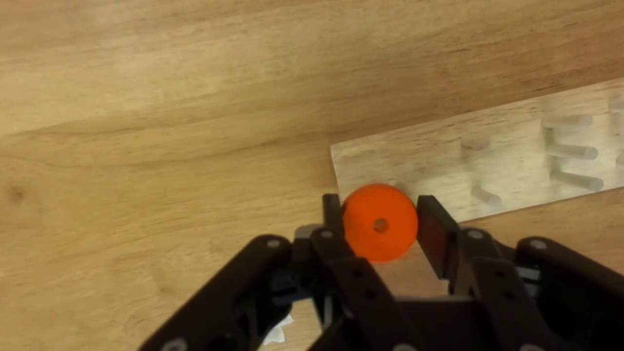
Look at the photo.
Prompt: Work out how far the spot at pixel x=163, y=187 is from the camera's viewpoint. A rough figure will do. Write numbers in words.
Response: Nineteen centimetres

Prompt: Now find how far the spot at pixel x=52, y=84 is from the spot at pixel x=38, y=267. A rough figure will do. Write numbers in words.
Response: Ten centimetres

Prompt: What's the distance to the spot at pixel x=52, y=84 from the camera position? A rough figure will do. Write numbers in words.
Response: Nineteen centimetres

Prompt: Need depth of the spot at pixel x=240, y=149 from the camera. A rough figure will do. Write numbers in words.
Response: Nineteen centimetres

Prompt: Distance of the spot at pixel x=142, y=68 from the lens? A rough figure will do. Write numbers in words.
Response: Nineteen centimetres

